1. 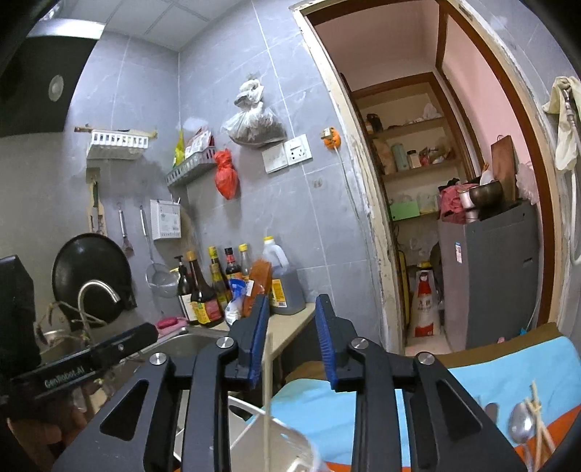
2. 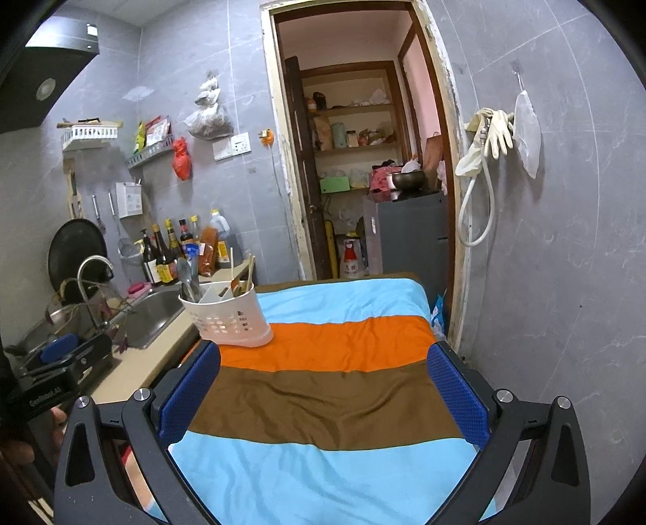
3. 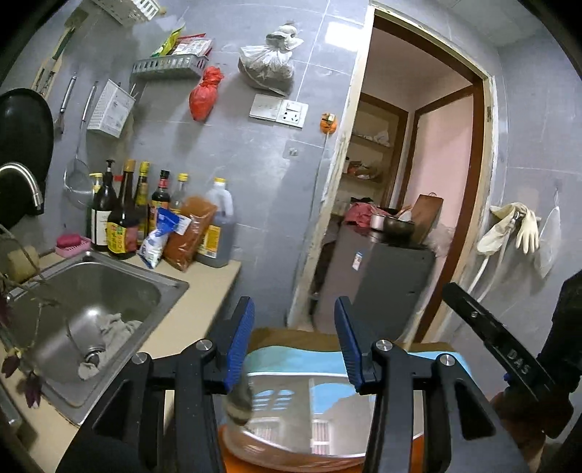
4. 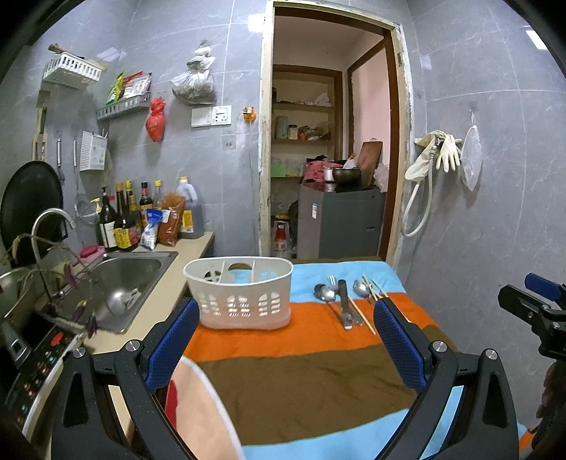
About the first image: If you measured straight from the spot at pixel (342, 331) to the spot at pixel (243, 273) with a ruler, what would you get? The estimated distance from the spot at pixel (243, 273) to the spot at pixel (342, 331) is 29.9 inches.
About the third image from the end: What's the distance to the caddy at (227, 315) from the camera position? The camera depth at the caddy at (227, 315) is 18.1 inches.
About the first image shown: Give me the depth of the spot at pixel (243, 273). As far as I can tell, the spot at pixel (243, 273) is 32.3 inches from the camera.
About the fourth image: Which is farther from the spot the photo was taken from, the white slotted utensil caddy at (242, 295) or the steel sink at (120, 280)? Looking at the white slotted utensil caddy at (242, 295) and the steel sink at (120, 280), the one further back is the steel sink.
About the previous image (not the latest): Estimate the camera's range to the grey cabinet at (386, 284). The grey cabinet at (386, 284) appears at a camera distance of 46.8 inches.
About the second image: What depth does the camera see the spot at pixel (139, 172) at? The camera is separated from the spot at pixel (139, 172) by 37.4 inches.
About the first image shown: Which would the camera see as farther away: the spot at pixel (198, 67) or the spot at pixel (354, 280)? When the spot at pixel (198, 67) and the spot at pixel (354, 280) are compared by camera distance, the farther is the spot at pixel (198, 67).
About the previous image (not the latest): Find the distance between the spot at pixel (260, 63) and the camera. From where the picture was taken, the spot at pixel (260, 63) is about 19.0 inches away.
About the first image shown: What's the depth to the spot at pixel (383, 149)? The estimated depth of the spot at pixel (383, 149) from the camera is 66.0 inches.
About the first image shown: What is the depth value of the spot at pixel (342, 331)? The camera sees the spot at pixel (342, 331) at a depth of 3.5 inches.
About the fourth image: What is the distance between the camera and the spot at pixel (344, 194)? The spot at pixel (344, 194) is at a depth of 52.9 inches.
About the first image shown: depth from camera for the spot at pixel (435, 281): The spot at pixel (435, 281) sits 54.9 inches from the camera.
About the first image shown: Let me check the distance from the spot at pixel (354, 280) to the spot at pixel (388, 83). The direct distance between the spot at pixel (354, 280) and the spot at pixel (388, 83) works out to 73.4 inches.
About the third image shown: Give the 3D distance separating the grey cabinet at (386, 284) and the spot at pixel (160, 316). A string stretched from the grey cabinet at (386, 284) to the spot at pixel (160, 316) would measure 45.3 inches.
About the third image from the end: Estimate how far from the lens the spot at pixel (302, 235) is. Seen from the camera, the spot at pixel (302, 235) lies at a depth of 41.4 inches.
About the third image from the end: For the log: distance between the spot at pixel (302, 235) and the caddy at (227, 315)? The actual distance between the spot at pixel (302, 235) and the caddy at (227, 315) is close to 25.5 inches.
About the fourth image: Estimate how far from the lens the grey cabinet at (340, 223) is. Relative to the camera, the grey cabinet at (340, 223) sits at a depth of 55.2 inches.
